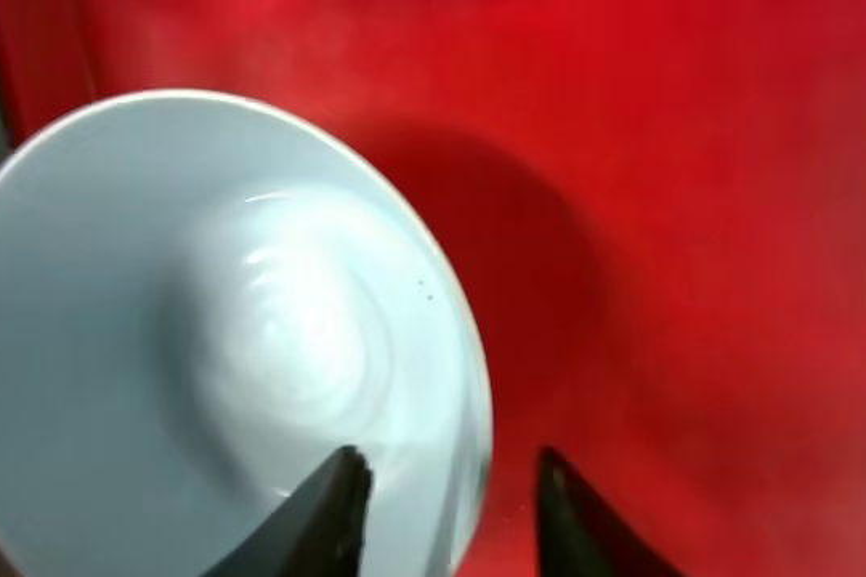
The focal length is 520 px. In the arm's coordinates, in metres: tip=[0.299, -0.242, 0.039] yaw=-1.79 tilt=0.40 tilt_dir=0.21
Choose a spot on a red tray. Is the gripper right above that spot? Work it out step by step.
Red tray: pixel (740, 193)
Spot straight below the gripper: (477, 402)
Offset right in the picture ≈ 0.062 m
Offset up in the picture ≈ 0.055 m
Picture right, in the arm's axes = (cos(yaw), sin(yaw)) = (cos(-1.79), sin(-1.79)) = (-0.217, -0.976)
Picture up, in the arm's axes = (-sin(yaw), cos(yaw)) = (0.976, -0.217)
Move = offset right · picture right + offset up · picture up = 0.062 · (-0.217, -0.976) + 0.055 · (0.976, -0.217) = (0.040, -0.072) m
Target = tip + move = (0.299, -0.242) + (0.040, -0.072) = (0.339, -0.314) m
Distance to move = √(0.040² + (-0.072)²) = 0.082 m
Lined up (within 0.02 m)? 0.082 ≥ 0.02, so no
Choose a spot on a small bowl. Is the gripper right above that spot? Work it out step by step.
Small bowl: pixel (212, 321)
Spot straight below the gripper: (477, 402)
Offset right in the picture ≈ -0.076 m
Offset up in the picture ≈ 0.019 m
Picture right, in the arm's axes = (cos(yaw), sin(yaw)) = (cos(-1.79), sin(-1.79)) = (-0.217, -0.976)
Picture up, in the arm's axes = (-sin(yaw), cos(yaw)) = (0.976, -0.217)
Move = offset right · picture right + offset up · picture up = -0.076 · (-0.217, -0.976) + 0.019 · (0.976, -0.217) = (0.035, 0.070) m
Target = tip + move = (0.299, -0.242) + (0.035, 0.070) = (0.334, -0.172) m
Distance to move = √(0.035² + 0.070²) = 0.078 m
Lined up (within 0.02 m)? 0.078 ≥ 0.02, so no
